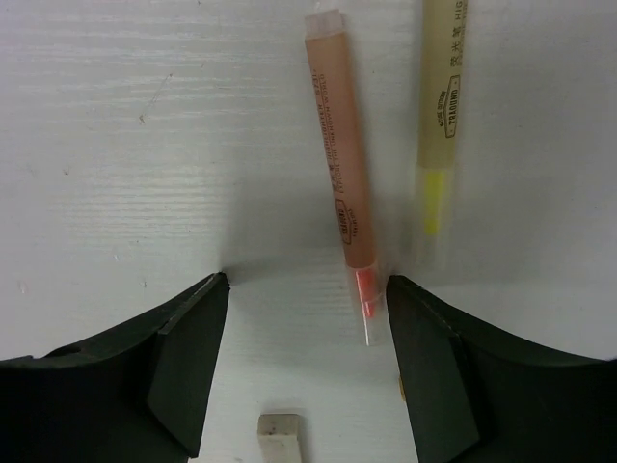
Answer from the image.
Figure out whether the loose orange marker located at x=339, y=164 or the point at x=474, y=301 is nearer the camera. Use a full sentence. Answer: Comparing the point at x=474, y=301 and the loose orange marker located at x=339, y=164, the smaller distance from the camera belongs to the loose orange marker located at x=339, y=164.
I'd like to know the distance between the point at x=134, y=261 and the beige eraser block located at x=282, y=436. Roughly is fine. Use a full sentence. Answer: The beige eraser block located at x=282, y=436 lies at a distance from the point at x=134, y=261 of about 11 cm.
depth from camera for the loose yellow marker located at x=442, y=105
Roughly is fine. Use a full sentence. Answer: Relative to the camera, the loose yellow marker located at x=442, y=105 sits at a depth of 11 cm.
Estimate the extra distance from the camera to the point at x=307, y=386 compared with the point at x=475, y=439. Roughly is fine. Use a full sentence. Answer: Subtracting the depth of the point at x=475, y=439 from that of the point at x=307, y=386 gives 11 cm.
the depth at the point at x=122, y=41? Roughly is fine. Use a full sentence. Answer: The distance between the lens and the point at x=122, y=41 is 11 cm.
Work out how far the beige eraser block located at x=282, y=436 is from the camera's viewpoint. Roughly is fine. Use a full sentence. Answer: The camera sees the beige eraser block located at x=282, y=436 at a depth of 19 cm.
